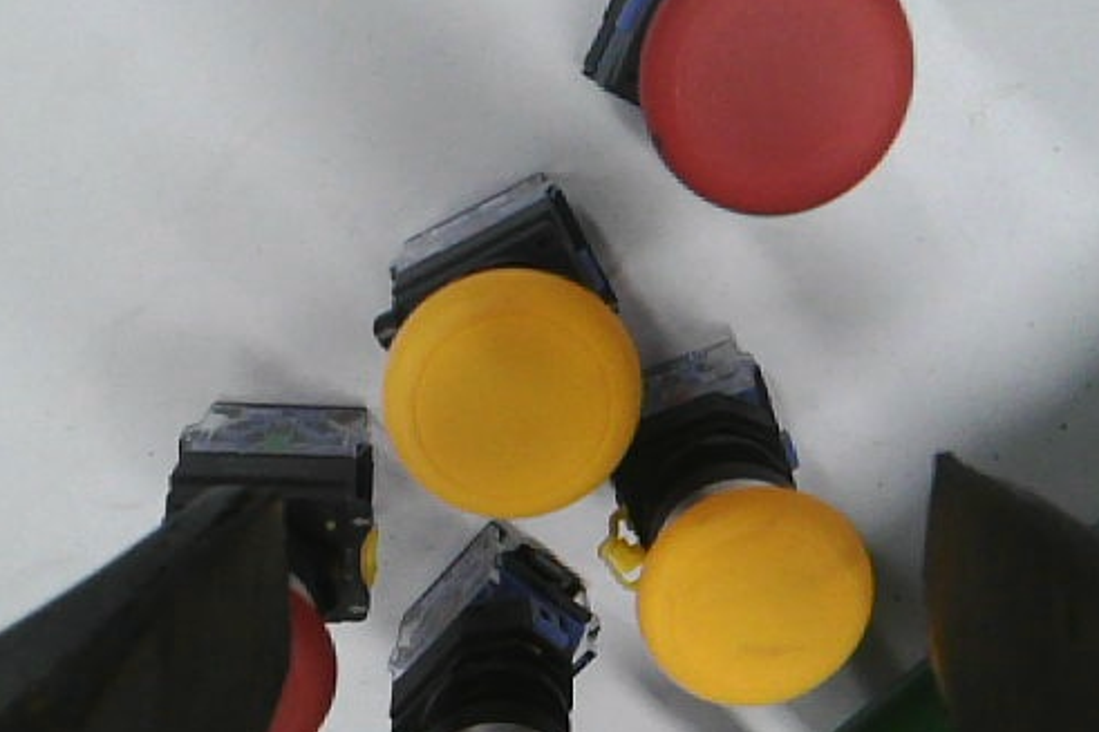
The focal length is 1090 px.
If I'm facing the camera, should I look to my left or right of the yellow button @ 511,372 to find the red button @ 775,61?
A) right
B) left

B

To close the gap between the yellow button @ 511,372 and the red button @ 775,61 by moving only the red button @ 775,61, which way should the arm slide it in the image, right or left?
A) right
B) left

B

